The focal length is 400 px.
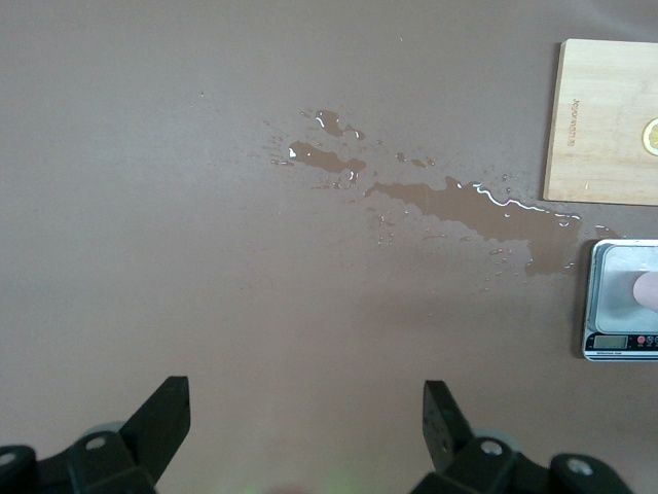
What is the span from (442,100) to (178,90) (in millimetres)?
407

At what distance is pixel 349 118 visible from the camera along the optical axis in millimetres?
616

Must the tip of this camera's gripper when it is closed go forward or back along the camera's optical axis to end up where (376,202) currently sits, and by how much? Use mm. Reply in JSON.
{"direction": "forward", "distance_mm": 471}

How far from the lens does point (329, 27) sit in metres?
0.60

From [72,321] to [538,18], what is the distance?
881 millimetres

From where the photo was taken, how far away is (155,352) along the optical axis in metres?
0.67

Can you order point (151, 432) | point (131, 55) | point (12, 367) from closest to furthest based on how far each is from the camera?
point (151, 432) → point (131, 55) → point (12, 367)

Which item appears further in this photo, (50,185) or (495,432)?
(495,432)

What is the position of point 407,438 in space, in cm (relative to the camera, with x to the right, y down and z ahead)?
(13.2, 32.7, 69.3)

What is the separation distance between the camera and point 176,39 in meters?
0.60

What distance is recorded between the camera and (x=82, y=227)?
0.64 meters

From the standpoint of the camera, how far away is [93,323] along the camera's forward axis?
657 millimetres

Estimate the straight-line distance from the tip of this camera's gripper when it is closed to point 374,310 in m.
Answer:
0.50

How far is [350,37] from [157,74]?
0.30 m

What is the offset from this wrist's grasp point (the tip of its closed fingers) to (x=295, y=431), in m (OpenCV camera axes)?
(-0.053, 0.250, 0.524)

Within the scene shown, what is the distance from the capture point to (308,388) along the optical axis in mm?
678

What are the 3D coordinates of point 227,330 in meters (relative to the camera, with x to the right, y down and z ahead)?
(-0.174, 0.132, 0.662)

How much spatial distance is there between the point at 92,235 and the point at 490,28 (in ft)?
2.30

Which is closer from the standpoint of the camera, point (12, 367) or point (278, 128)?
point (278, 128)

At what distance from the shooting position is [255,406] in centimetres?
68.1

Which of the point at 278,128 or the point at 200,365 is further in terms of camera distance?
the point at 200,365

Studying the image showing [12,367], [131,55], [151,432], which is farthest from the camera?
[12,367]

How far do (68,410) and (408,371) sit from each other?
0.59 m

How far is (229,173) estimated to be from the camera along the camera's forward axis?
626 mm

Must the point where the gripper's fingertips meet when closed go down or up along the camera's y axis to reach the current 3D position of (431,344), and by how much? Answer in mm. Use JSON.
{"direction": "down", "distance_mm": 94}

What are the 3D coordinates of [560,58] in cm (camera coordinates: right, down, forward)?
(34.9, -29.5, 60.2)

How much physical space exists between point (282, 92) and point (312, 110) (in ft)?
0.17
